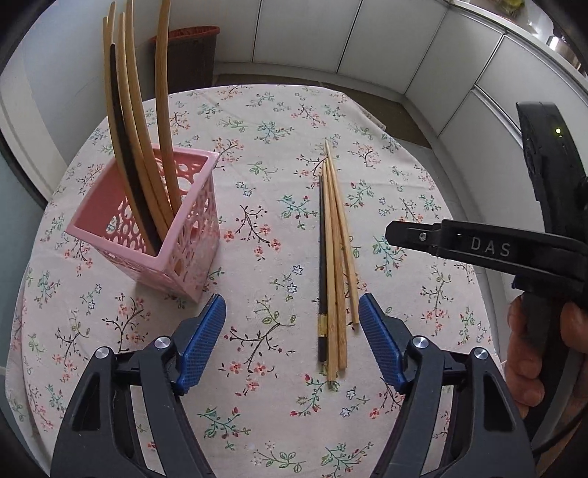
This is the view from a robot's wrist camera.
Along the camera's viewing axis, point [384, 393] is 16.4 centimetres out.
Of point [238, 171] and point [107, 287], the shallower in depth is point [107, 287].
From the viewpoint of this photo, point [436, 309] is 21.2 centimetres away.
Comparing point [215, 272] and point [268, 92], the smaller distance from the camera belongs to point [215, 272].
The range from the camera to point [274, 161] is 26.5 centimetres.
Straight-line distance, point [384, 393] to point [215, 272]: 19.3 centimetres.
